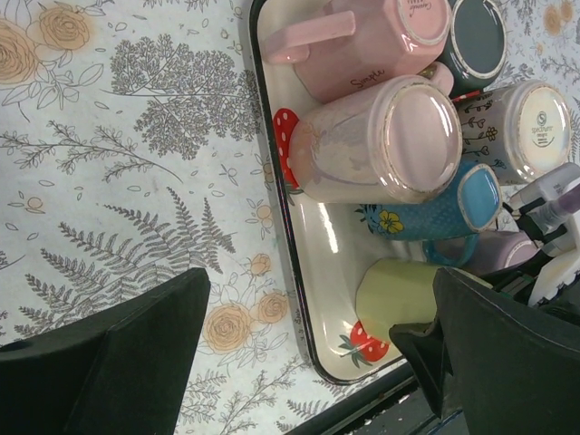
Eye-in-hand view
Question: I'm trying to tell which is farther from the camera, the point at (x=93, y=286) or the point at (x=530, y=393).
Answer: The point at (x=93, y=286)

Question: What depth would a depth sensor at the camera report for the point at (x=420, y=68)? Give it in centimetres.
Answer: 27.2 cm

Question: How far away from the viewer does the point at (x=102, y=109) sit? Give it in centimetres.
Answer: 27.9 cm

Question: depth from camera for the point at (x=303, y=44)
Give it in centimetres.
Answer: 27.4 cm

